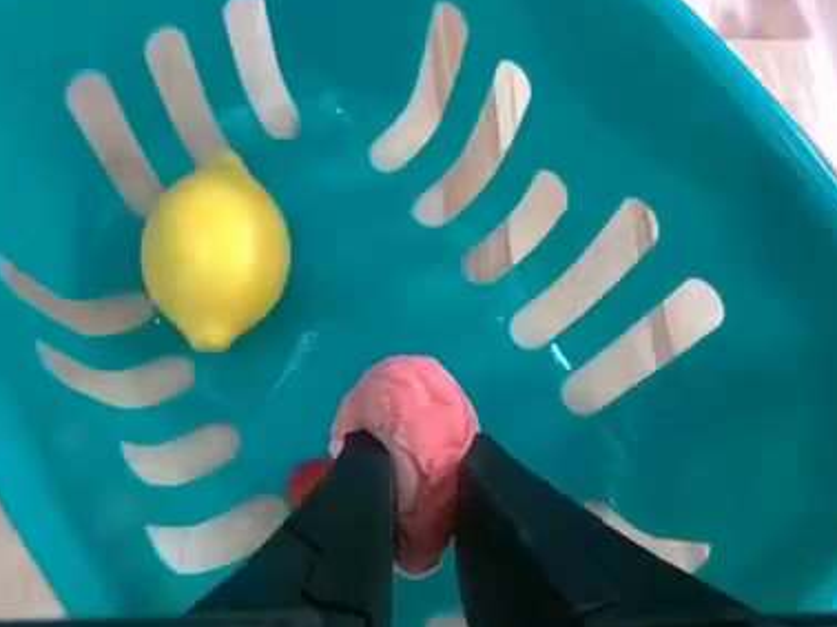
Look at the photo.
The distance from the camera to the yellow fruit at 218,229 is 20.1cm.
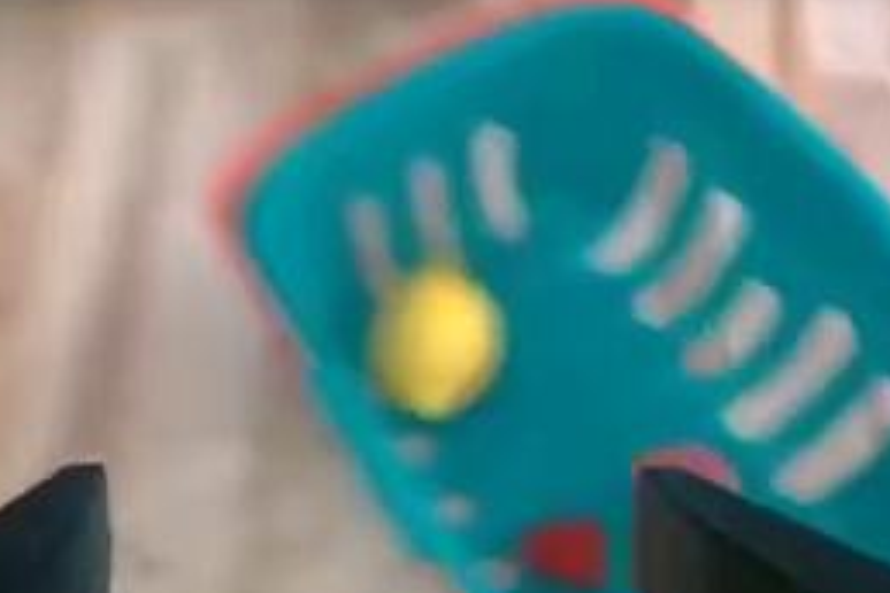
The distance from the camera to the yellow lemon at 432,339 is 37.5cm.
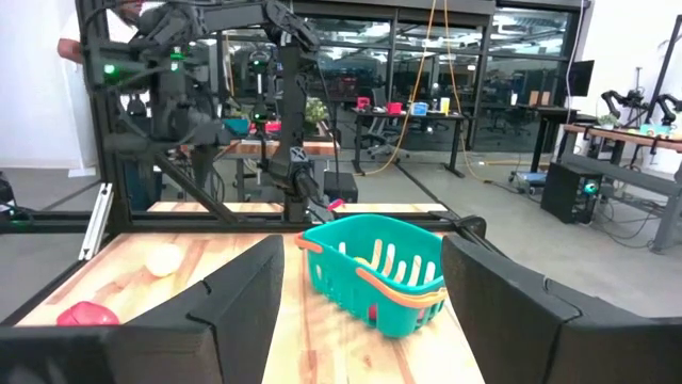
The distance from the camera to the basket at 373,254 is 63.0cm.
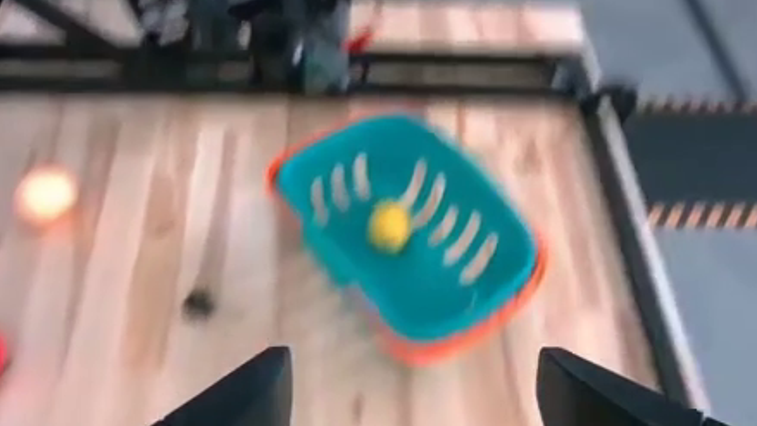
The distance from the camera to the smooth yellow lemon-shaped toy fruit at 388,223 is 55.8cm.
